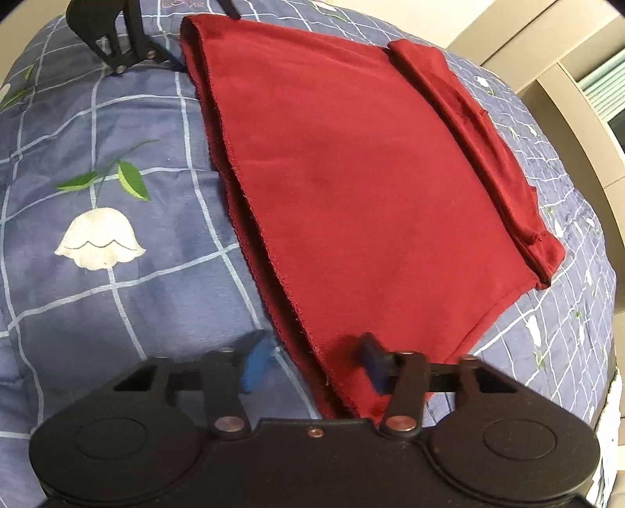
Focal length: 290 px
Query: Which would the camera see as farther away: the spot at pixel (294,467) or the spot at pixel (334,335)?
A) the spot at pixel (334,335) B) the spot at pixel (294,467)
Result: A
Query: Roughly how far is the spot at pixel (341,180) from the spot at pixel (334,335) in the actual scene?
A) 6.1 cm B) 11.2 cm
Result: B
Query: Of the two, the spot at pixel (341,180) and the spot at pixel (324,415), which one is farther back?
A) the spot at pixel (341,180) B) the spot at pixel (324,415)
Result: A
